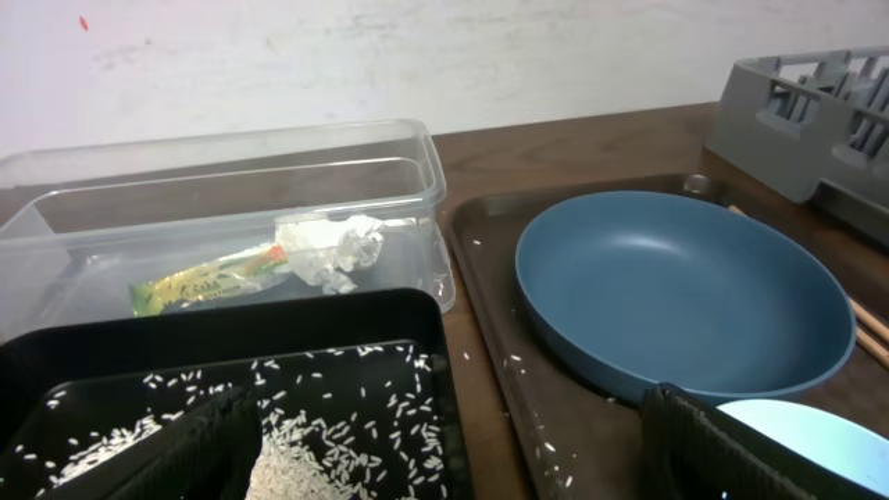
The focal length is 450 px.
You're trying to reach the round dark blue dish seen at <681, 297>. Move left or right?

Right.

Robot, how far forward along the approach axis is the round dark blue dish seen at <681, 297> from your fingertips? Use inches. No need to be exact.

9 inches.

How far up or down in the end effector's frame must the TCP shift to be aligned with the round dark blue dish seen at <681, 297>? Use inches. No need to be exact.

Down 4 inches.

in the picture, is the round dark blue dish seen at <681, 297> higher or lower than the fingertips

Higher.

